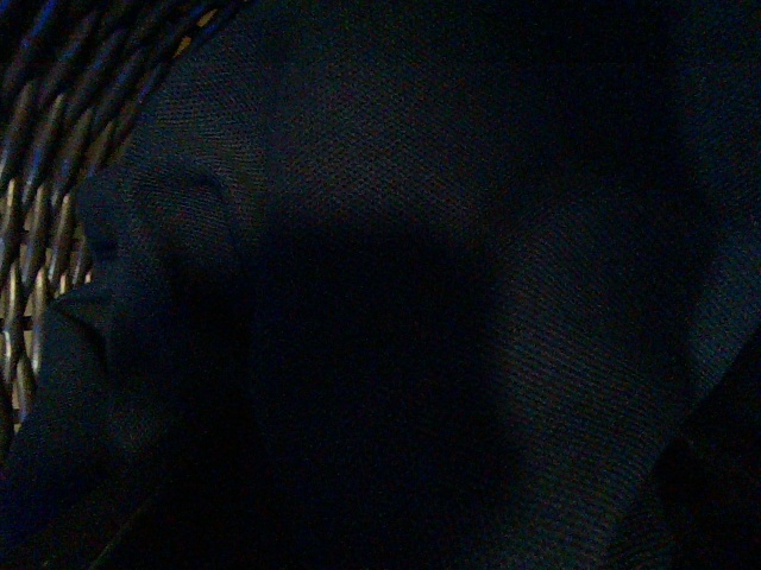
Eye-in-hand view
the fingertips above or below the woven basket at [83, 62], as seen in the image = Below.
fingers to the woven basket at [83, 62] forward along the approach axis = 3 inches.
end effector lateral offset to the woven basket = Left 4 inches.
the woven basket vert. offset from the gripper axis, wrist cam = Up 2 inches.
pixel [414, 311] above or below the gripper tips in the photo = Above.
